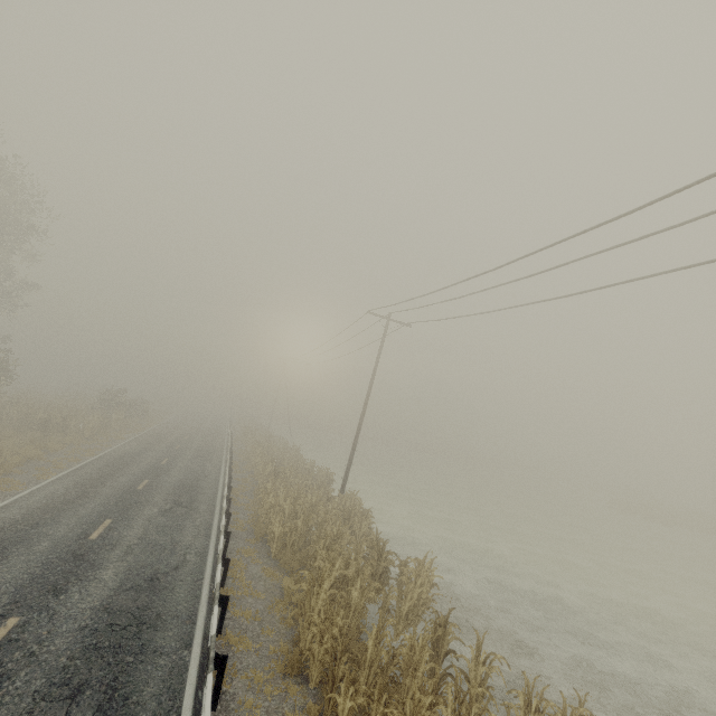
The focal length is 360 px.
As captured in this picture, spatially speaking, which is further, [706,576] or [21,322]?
[21,322]

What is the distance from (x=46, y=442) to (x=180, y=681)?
917 inches

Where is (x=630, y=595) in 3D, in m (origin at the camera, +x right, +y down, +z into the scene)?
(13.82, 12.06, 18.16)

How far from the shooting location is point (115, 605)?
8.43m

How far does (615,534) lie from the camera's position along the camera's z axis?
110ft

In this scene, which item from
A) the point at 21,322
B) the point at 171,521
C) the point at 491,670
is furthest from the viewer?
the point at 21,322

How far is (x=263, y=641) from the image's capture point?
28.3 ft

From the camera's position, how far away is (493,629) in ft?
38.8

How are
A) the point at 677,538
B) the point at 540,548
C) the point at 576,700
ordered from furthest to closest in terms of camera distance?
the point at 677,538, the point at 540,548, the point at 576,700

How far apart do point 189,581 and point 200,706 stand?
13.7 ft

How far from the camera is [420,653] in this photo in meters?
7.54

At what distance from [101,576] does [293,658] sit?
18.6ft

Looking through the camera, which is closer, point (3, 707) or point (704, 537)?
point (3, 707)

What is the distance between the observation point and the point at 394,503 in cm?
2767

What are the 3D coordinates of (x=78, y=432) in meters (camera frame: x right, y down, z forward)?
(-21.19, 5.65, 27.17)

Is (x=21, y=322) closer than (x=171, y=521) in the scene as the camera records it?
No

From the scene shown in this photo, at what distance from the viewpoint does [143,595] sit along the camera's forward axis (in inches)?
356

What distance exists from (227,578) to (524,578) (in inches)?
549

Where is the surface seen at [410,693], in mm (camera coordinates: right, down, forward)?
(1055, 6797, 7262)
